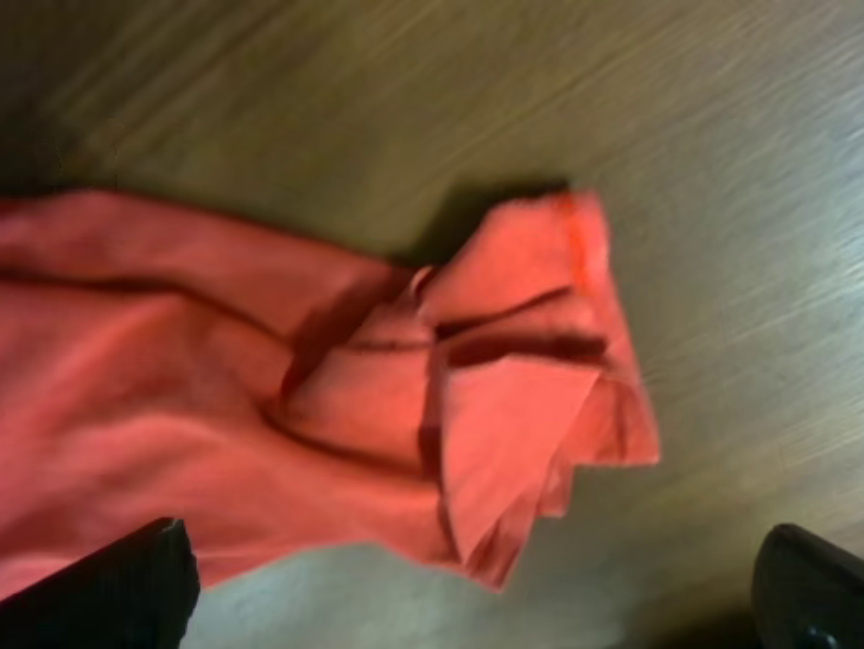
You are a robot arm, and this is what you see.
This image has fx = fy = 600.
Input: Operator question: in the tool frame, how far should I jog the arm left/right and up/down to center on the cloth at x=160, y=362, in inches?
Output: Left 5.1 inches / down 1.6 inches.
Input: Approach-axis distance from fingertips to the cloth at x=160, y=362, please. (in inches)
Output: 5.7 inches.
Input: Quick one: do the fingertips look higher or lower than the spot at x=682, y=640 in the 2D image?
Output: Higher.
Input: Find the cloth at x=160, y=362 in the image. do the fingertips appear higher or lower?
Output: Lower.
